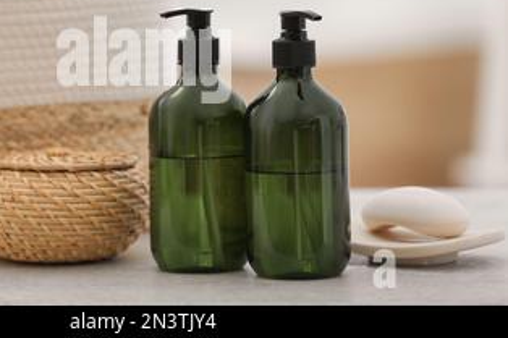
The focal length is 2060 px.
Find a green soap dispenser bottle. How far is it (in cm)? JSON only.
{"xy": [298, 167], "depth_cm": 153.0}
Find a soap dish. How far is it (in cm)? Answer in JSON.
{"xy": [418, 245], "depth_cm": 158.5}
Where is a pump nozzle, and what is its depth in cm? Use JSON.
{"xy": [295, 41], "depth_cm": 155.6}
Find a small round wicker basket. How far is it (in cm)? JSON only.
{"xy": [57, 206], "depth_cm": 159.8}
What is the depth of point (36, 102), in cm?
173.4
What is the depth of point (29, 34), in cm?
172.6
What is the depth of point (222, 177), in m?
1.570
